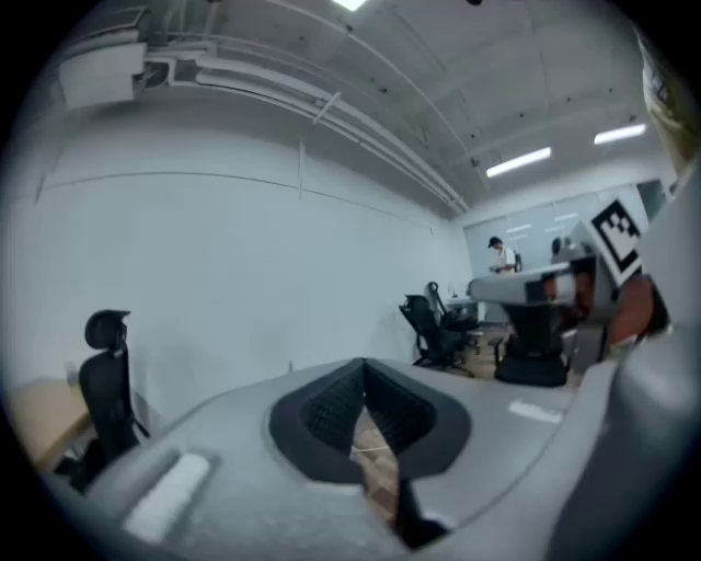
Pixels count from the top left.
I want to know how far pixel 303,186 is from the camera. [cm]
143.4
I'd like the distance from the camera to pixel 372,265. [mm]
1871
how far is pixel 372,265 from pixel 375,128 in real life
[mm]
1476
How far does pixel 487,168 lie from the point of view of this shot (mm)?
2475
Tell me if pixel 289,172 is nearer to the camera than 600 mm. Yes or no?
no
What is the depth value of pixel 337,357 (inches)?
57.1
